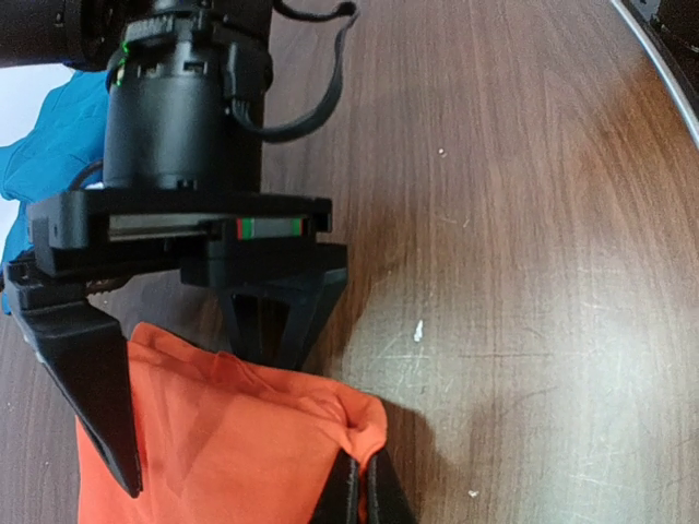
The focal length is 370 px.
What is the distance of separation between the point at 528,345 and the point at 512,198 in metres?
0.075

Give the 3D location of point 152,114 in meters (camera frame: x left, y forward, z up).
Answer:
(0.059, 0.087, 0.045)

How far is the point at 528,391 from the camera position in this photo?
141 mm

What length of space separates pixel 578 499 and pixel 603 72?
0.838 ft

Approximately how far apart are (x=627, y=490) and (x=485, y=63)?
260 mm

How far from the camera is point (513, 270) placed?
16.1 centimetres

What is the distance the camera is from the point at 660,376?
124 millimetres

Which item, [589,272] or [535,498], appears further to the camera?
[589,272]

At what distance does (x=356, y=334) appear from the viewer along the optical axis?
0.170m

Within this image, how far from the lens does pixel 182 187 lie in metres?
0.092

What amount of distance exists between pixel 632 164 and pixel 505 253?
100 millimetres

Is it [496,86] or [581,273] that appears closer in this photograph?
[581,273]

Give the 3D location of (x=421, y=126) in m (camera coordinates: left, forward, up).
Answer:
(-0.037, 0.205, 0.088)

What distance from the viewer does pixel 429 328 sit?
0.534 ft

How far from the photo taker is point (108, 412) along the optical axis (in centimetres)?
7.4

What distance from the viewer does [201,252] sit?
0.316 feet

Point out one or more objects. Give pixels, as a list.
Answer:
- orange-red T-shirt [230, 437]
